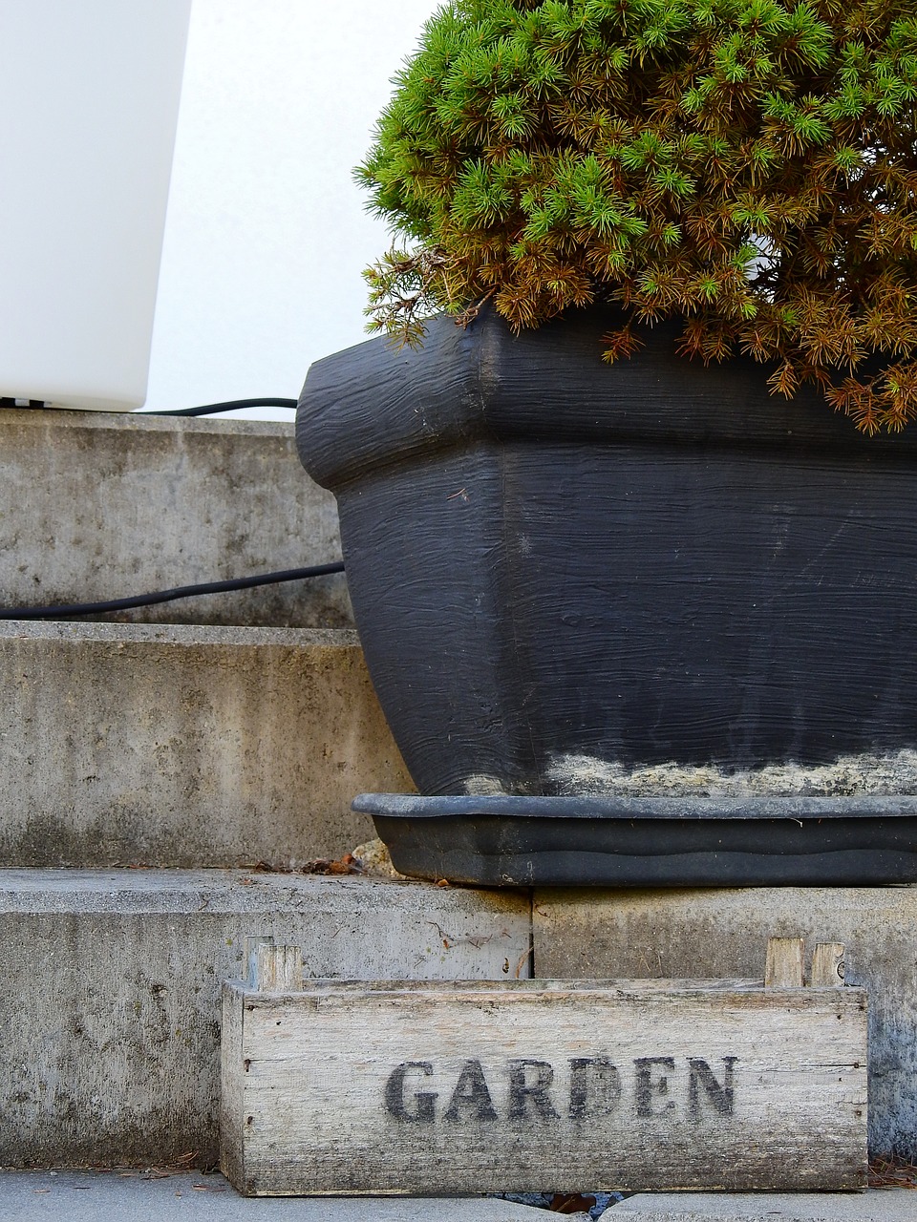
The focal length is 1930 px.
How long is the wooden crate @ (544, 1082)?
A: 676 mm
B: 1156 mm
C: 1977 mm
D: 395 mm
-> D
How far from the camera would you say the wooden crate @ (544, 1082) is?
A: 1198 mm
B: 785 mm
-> A
